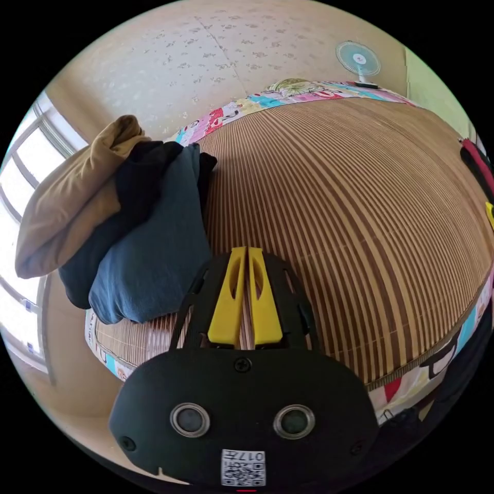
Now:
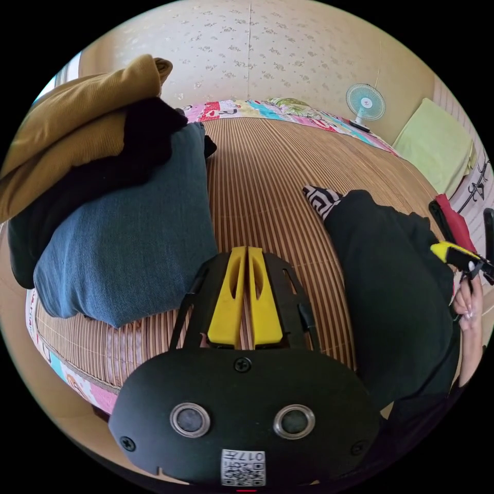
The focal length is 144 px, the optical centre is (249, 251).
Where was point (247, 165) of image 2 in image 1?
[249, 165]
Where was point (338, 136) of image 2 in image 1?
[345, 101]
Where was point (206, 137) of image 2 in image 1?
[203, 155]
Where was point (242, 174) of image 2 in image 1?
[245, 176]
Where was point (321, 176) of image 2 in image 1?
[326, 153]
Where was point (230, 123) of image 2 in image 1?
[232, 127]
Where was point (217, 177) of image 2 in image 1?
[223, 186]
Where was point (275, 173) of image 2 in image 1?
[276, 164]
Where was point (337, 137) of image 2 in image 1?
[344, 102]
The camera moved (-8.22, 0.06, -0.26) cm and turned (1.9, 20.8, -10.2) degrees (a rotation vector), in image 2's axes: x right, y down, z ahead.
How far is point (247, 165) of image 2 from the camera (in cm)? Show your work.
In image 1: (249, 165)
Lens distortion: too large to triangulate
Estimated depth: about 35.4 cm
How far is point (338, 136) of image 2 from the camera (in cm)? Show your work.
In image 1: (345, 101)
Lens distortion: too large to triangulate
Estimated depth: about 63.3 cm
